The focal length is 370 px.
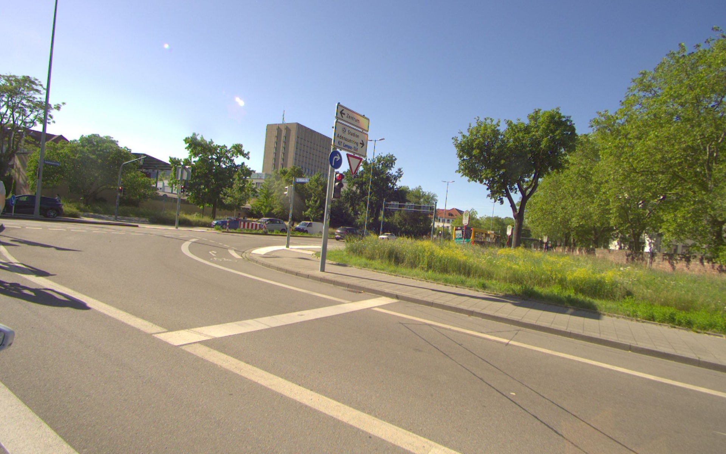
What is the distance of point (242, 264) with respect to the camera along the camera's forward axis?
1267 centimetres

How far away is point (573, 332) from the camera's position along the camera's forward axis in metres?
7.63

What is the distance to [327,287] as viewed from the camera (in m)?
10.1

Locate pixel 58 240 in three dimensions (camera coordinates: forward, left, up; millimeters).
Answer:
(12472, 10233, -118)

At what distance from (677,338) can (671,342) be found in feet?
2.13

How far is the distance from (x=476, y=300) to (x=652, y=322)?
422 centimetres

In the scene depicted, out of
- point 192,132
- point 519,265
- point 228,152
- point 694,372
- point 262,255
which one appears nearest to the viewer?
point 694,372

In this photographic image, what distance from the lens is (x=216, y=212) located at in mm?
57341

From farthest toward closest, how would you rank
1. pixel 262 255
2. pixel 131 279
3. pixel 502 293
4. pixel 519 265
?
pixel 262 255, pixel 519 265, pixel 502 293, pixel 131 279

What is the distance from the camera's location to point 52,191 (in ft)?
150

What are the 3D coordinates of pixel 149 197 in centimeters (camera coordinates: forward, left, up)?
(5029, 2906, 512)

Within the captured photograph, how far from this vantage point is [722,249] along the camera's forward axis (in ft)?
88.9

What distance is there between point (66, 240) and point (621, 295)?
18064 millimetres

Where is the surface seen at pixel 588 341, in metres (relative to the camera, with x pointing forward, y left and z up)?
(7.45, -4.48, -2.01)

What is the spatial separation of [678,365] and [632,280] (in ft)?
26.6

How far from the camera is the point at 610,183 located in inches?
1467

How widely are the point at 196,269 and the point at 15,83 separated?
196 ft

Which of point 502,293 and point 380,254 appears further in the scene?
point 380,254

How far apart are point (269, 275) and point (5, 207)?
19.3 feet

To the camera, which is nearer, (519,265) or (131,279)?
(131,279)

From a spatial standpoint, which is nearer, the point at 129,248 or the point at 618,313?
the point at 618,313

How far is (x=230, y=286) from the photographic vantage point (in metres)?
8.53

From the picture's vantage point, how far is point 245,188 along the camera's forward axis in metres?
54.8
